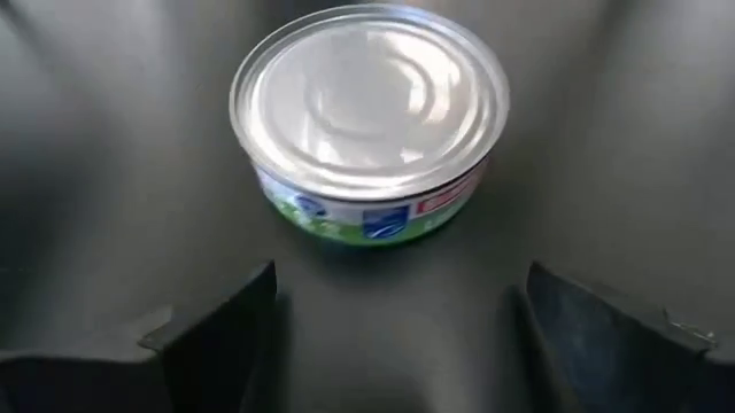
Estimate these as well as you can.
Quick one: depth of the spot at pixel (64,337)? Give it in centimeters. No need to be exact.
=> 11
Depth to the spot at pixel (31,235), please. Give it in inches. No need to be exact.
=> 5
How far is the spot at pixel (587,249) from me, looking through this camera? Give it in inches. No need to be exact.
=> 5
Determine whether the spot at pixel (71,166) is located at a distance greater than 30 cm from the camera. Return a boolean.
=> false
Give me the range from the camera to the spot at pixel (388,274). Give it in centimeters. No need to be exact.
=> 12
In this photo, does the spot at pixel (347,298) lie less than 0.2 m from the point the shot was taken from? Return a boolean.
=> true
